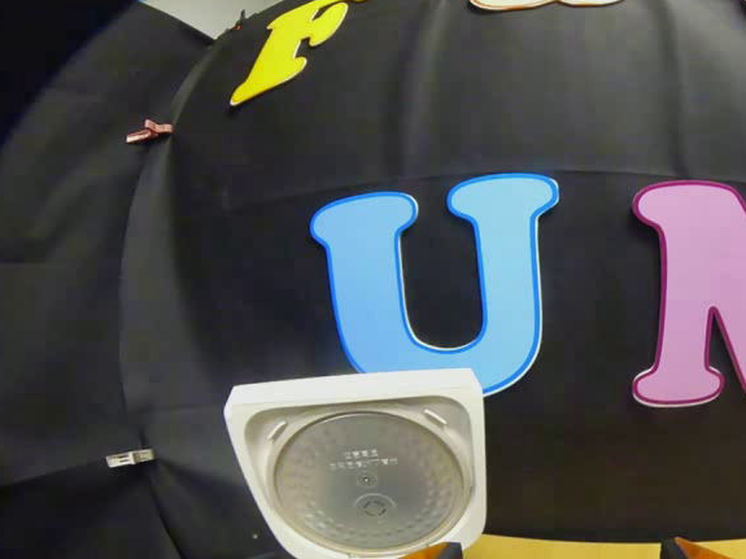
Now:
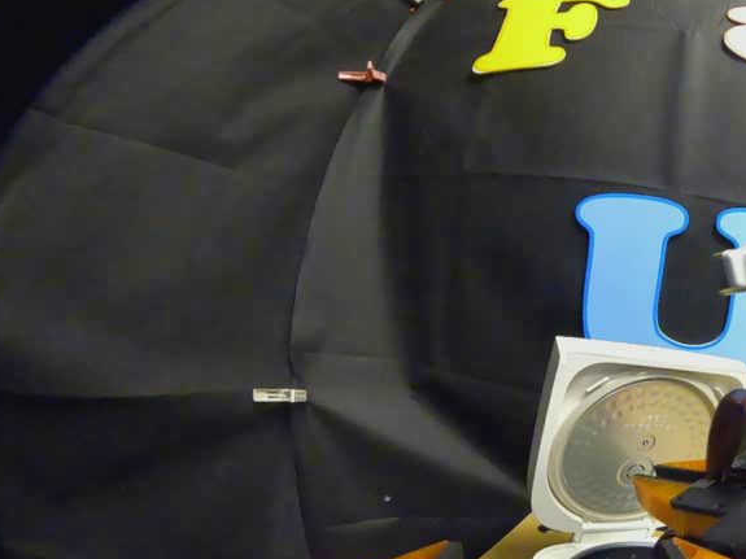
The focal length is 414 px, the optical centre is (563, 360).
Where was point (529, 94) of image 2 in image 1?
[274, 113]
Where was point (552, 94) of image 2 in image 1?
[289, 108]
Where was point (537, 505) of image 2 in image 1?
[293, 548]
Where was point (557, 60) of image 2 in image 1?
[298, 70]
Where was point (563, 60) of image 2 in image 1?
[304, 68]
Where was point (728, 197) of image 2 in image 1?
[460, 170]
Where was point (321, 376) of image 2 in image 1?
[160, 434]
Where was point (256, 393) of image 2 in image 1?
[109, 460]
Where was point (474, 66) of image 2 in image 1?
[232, 99]
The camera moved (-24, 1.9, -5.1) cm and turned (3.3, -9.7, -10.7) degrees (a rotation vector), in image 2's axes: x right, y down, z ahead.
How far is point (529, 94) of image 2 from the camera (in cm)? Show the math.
In image 1: (274, 113)
Lens distortion: too large to triangulate
Depth by eye ≈ 57.4 cm
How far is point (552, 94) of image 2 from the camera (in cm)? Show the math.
In image 1: (289, 108)
Lens distortion: too large to triangulate
Depth by eye ≈ 56.6 cm
